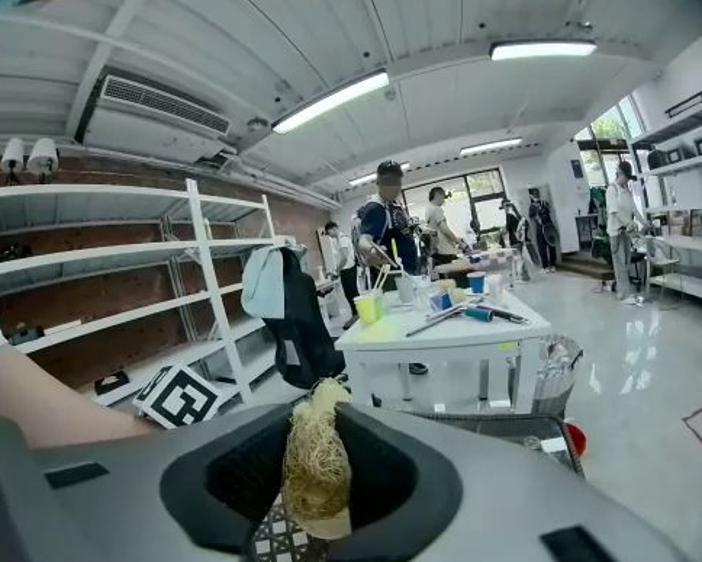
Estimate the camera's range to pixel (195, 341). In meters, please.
~1.70 metres
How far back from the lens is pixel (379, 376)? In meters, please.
~1.78 metres
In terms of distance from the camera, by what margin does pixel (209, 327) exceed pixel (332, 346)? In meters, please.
~0.80 metres
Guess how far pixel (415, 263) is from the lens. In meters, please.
~1.59 metres
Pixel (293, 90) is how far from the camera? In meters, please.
~1.88 metres
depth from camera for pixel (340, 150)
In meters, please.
~3.51 metres
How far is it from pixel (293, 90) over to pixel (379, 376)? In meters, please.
~2.96 metres
